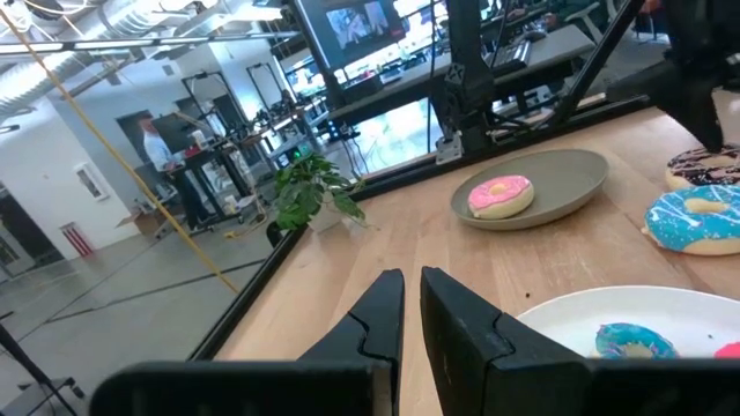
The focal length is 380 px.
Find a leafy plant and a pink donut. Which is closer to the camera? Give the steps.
Leafy plant: at (309, 178), depth ≈ 66.4 cm
Pink donut: at (500, 198), depth ≈ 45.8 cm
Depths: 45.8 < 66.4
Answer: pink donut
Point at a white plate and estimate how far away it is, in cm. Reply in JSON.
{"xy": [692, 317], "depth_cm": 24.5}
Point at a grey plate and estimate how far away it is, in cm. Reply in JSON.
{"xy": [567, 173], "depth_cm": 49.3}
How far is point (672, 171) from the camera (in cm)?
37.1
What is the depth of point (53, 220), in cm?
458.8
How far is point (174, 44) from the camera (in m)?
4.087
